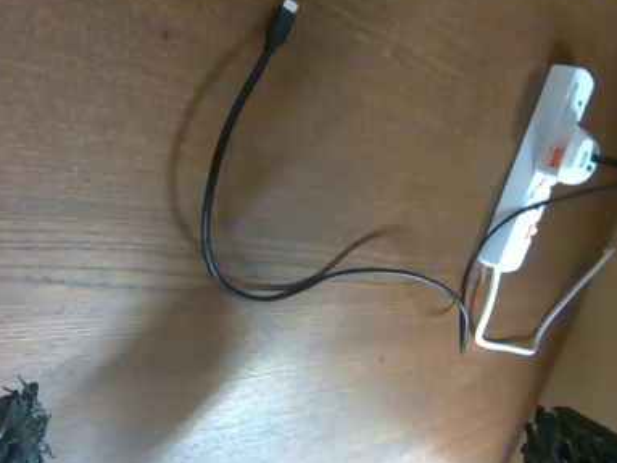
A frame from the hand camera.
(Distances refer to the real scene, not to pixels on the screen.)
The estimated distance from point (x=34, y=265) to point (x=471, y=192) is 37.7 cm.
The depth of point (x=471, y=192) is 49.0 cm.
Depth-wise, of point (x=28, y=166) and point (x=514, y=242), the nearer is point (x=28, y=166).
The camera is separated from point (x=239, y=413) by 37.7 cm.
